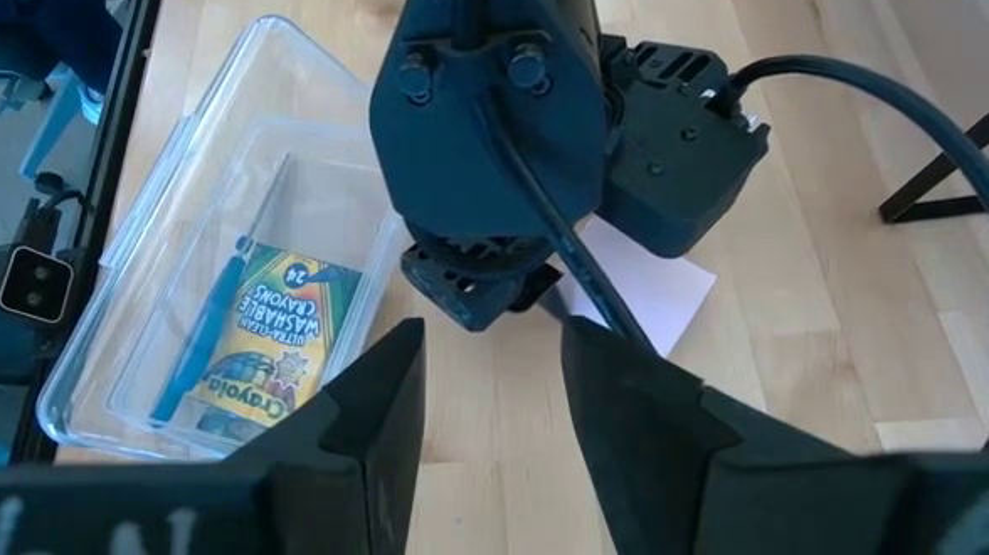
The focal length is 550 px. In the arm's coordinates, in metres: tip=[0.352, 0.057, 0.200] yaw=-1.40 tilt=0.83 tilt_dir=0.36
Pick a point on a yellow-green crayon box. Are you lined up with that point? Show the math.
Yellow-green crayon box: at (261, 375)
Spot straight below the gripper: (545, 454)
Gap right in the image ≈ -0.153 m
Gap up in the image ≈ 0.039 m
Image right, in the arm's axes = (cos(yaw), sin(yaw)) = (cos(-1.40), sin(-1.40)) = (0.170, -0.985)
Image up, in the arm's axes = (-sin(yaw), cos(yaw)) = (0.985, 0.170)
Move = gap right × image right + gap up × image up = -0.153 × (0.170, -0.985) + 0.039 × (0.985, 0.170) = (0.012, 0.157) m
Target = tip + move = (0.352, 0.057) + (0.012, 0.157) = (0.364, 0.214) m
Length of the move = √(0.012² + 0.157²) = 0.157 m
Lined up (within 0.02 m)? 0.157 ≥ 0.02, so no
